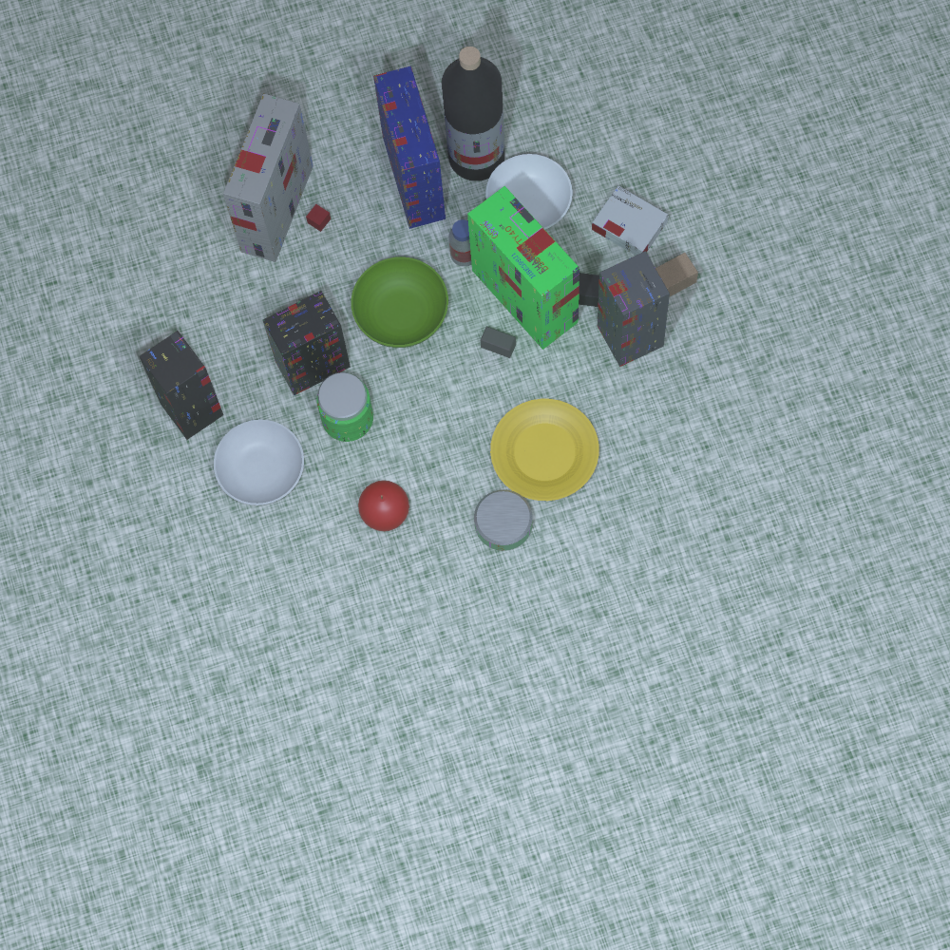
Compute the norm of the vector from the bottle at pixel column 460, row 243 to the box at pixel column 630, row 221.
Measured point to point, the bottle at pixel column 460, row 243 and the box at pixel column 630, row 221 are 0.26 m apart.

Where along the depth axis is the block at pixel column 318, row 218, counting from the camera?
In camera coordinates, the block at pixel column 318, row 218 has a depth of 3.55 m.

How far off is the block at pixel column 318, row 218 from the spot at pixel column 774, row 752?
The spot at pixel column 774, row 752 and the block at pixel column 318, row 218 are 1.06 m apart.

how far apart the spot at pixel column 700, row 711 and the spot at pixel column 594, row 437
distance from the spot at pixel column 700, row 711 to the spot at pixel column 594, row 437 is roughly 0.43 m

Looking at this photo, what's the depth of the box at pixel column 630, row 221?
Along the camera's viewing axis, the box at pixel column 630, row 221 is 3.52 m out.

